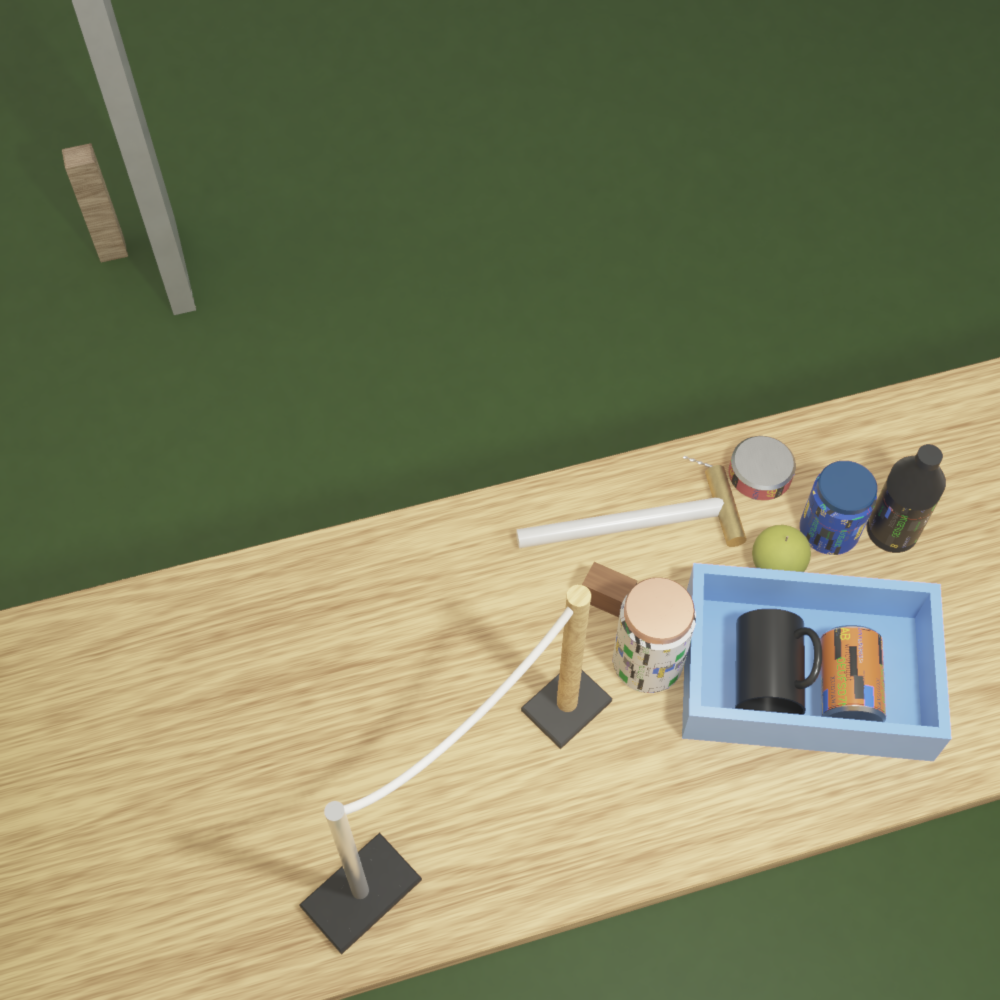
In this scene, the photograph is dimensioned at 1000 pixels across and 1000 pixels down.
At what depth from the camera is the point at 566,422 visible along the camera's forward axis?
113.87 inches

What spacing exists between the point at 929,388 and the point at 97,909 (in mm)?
1272

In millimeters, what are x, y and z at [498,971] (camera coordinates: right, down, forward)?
(-3, 790, 2333)

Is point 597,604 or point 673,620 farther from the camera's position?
point 597,604

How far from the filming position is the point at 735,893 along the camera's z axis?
2.399 m

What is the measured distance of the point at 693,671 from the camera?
1.638 metres

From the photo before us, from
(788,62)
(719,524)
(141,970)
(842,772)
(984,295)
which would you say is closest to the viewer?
(141,970)

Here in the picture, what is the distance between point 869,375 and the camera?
295.3cm

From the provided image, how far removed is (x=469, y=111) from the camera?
3.347m

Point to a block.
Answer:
(607, 588)

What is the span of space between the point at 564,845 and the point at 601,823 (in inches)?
2.00

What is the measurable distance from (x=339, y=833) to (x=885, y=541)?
2.720 ft

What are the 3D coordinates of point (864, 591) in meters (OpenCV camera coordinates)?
(0.446, 0.112, 1.704)

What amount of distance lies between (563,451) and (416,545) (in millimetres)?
1086

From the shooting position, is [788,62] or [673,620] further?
[788,62]

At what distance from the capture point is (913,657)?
172.5 cm

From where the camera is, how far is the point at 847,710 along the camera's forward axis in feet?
5.310

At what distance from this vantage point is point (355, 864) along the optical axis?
1.452 metres
